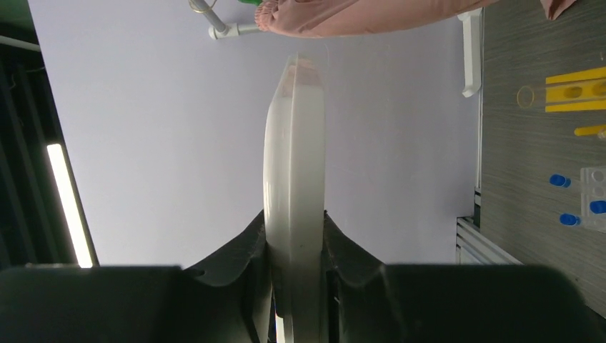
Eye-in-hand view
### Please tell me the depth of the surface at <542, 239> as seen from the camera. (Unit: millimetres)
Around 495 millimetres.

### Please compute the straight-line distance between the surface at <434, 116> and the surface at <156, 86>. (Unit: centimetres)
roughly 62.9 centimetres

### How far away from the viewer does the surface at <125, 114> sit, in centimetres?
Maybe 68.9 centimetres.

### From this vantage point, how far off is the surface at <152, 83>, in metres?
Looks like 0.675 metres.

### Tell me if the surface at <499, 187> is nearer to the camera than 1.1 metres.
yes

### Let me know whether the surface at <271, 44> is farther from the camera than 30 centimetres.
yes

